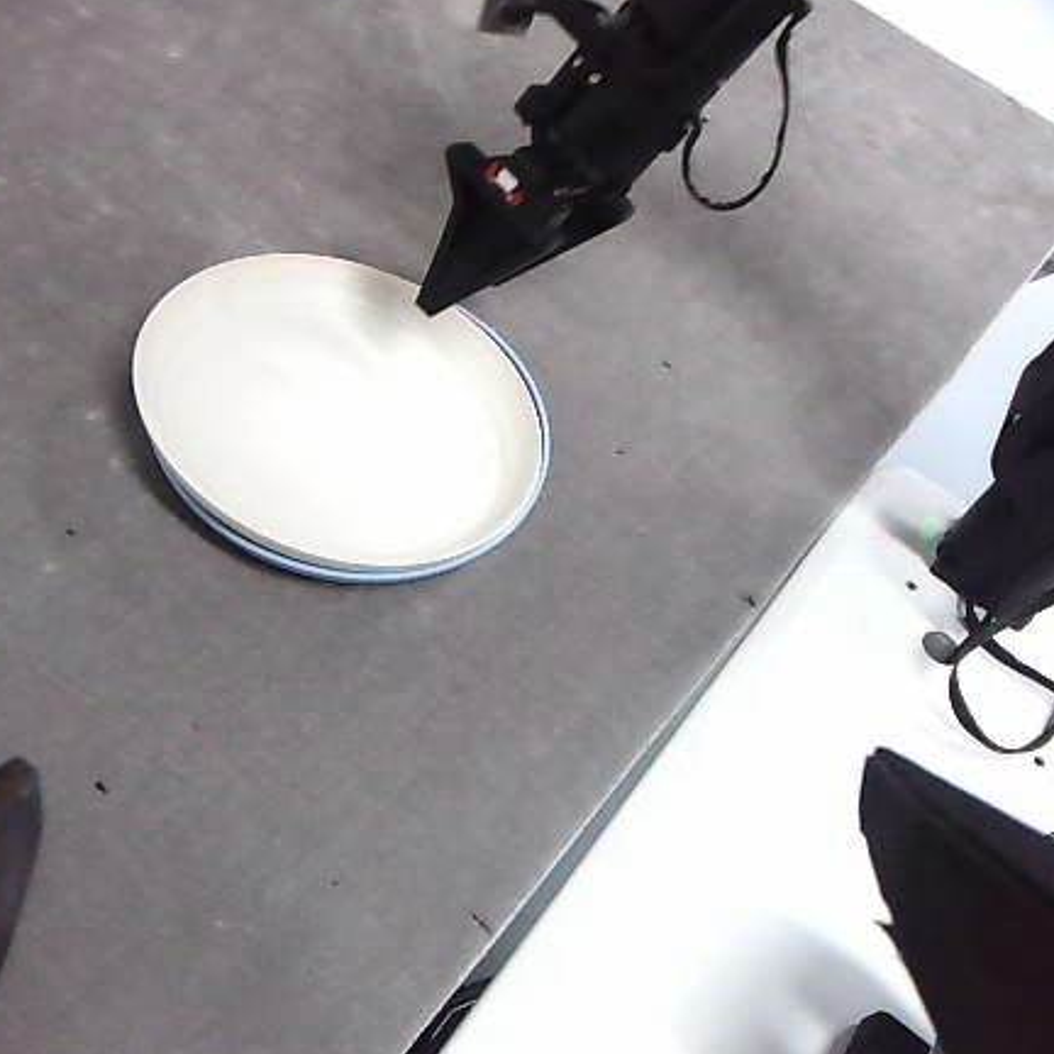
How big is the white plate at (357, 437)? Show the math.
Physical span ≈ 20.1 cm
Opposite edges: (148, 322), (522, 517)
Span in pixels = √((522 − 148)² + (517 − 322)²) = 422 px
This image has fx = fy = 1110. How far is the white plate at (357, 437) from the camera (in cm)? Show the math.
Depth = focal length × physical span ÷ span in pixels = 1110 × 20.1 ÷ 422 = 52.9 cm
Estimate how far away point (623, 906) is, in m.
0.457
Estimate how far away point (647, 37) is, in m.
0.492
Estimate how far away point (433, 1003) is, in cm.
41.9
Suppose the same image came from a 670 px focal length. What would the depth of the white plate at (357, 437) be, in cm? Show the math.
Depth = focal length × physical span ÷ span in pixels = 670 × 20.1 ÷ 422 = 31.9 cm
